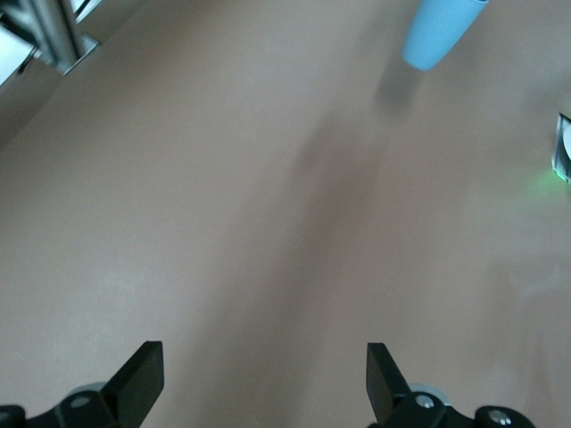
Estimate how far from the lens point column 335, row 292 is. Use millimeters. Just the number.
535
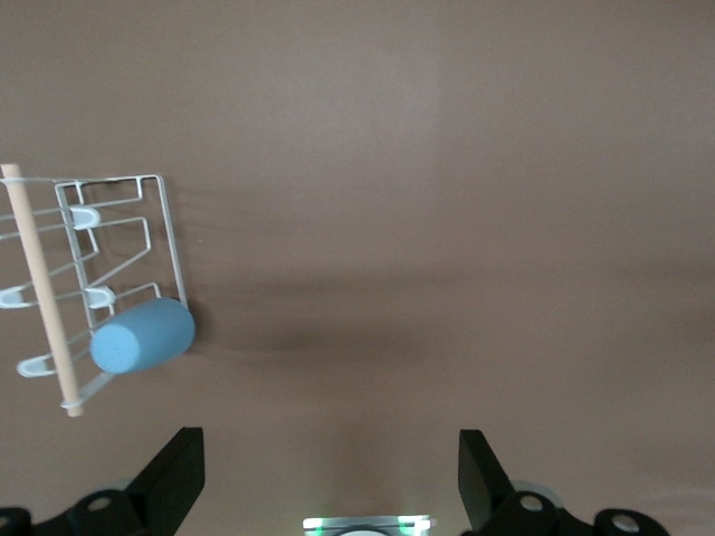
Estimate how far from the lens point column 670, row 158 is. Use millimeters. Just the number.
574
